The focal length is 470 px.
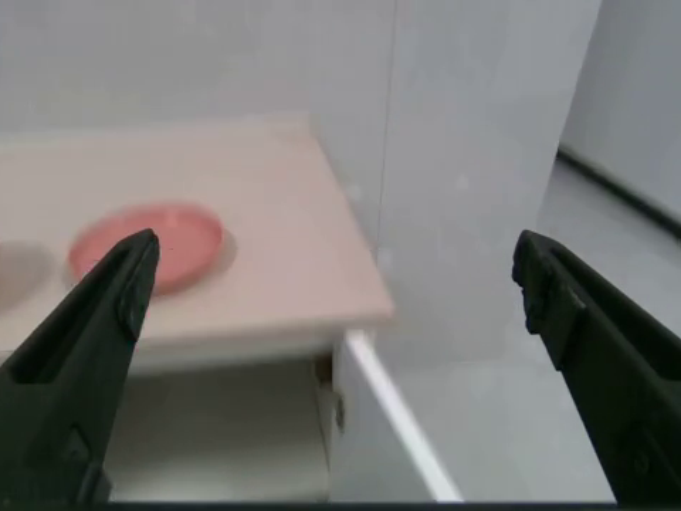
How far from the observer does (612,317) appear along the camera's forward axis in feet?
0.32

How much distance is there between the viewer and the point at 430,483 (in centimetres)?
32.1

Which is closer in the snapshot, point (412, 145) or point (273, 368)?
point (273, 368)

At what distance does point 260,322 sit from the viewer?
1.369ft

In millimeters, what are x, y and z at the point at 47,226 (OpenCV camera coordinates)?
(-366, -36, 551)

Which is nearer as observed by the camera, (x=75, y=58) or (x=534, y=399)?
(x=75, y=58)

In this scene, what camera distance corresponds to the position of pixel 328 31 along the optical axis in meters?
0.83

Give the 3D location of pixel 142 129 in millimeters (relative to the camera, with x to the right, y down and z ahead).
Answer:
(-366, -231, 829)

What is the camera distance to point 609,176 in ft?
6.23

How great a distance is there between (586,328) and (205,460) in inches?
27.43

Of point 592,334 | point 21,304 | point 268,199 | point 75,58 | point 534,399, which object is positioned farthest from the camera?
point 534,399

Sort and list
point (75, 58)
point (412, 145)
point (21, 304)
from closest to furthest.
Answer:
point (21, 304)
point (75, 58)
point (412, 145)

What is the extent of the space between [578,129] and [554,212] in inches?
16.60

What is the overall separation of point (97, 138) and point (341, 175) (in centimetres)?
48.1

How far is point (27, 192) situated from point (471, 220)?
37.13 inches

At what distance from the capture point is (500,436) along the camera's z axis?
3.809 feet

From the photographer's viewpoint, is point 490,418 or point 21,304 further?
point 490,418

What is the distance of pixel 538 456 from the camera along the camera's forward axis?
1.12 m

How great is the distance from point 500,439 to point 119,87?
1.14m

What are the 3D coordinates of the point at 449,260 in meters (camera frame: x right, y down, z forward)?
(0.276, 0.013, 1.232)

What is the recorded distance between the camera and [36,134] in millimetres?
818

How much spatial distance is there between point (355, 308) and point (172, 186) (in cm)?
35.7

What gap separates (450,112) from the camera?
0.97 m
